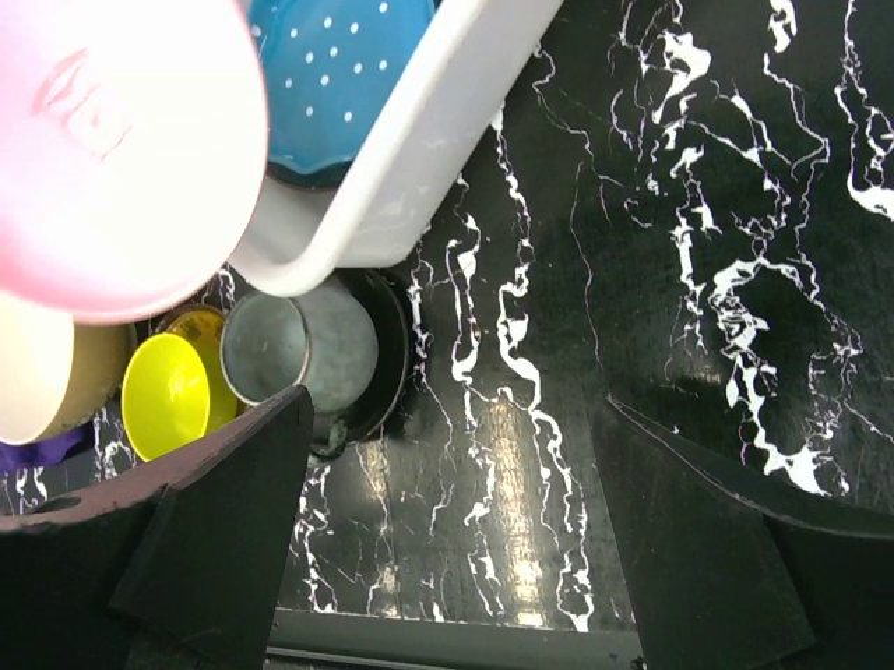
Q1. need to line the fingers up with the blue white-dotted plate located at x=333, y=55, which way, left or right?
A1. Left.

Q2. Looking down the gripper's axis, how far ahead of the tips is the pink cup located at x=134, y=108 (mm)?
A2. 176mm.

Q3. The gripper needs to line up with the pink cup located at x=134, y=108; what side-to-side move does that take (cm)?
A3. Left: 15.3cm.

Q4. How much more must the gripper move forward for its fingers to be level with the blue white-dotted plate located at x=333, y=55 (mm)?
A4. 361mm.

